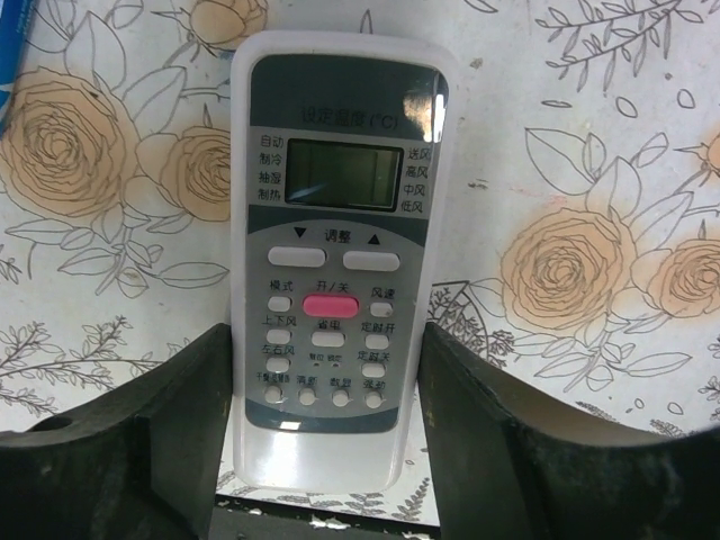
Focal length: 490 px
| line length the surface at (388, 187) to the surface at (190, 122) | 5.6 centimeters |
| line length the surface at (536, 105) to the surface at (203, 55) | 8.7 centimeters |
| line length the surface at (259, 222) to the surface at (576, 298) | 10.0 centimeters |
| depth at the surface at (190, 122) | 12.6 centimeters |
